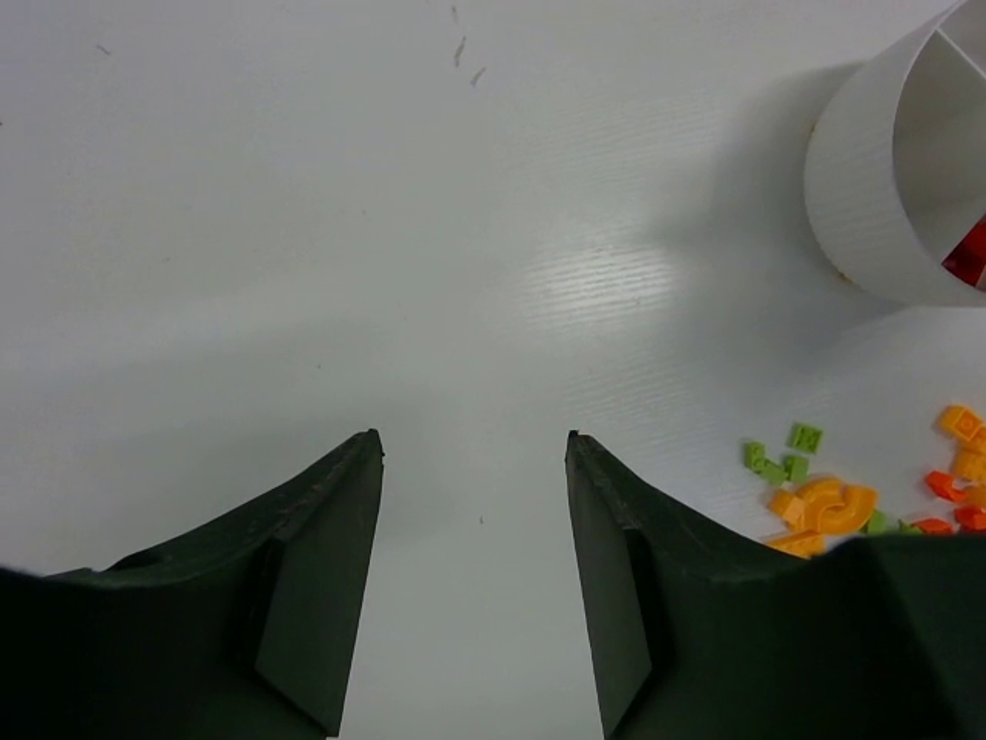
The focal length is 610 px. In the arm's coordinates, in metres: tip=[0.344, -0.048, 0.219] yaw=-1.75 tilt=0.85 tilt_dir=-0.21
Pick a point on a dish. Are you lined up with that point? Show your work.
Dish: pixel (886, 170)
Spot straight below the gripper: (472, 392)
Error right in the picture ≈ 0.188 m
Error up in the picture ≈ 0.105 m
Picture right, in the arm's axes = (cos(yaw), sin(yaw)) = (cos(-1.75), sin(-1.75)) = (-0.178, -0.984)
Picture up, in the arm's axes = (-sin(yaw), cos(yaw)) = (0.984, -0.178)
Move = error right · picture right + error up · picture up = 0.188 · (-0.178, -0.984) + 0.105 · (0.984, -0.178) = (0.070, -0.204) m
Goal = tip + move = (0.344, -0.048) + (0.070, -0.204) = (0.414, -0.252) m
Distance to move = √(0.070² + (-0.204)²) = 0.216 m
Lined up (within 0.02 m)? 0.216 ≥ 0.02, so no
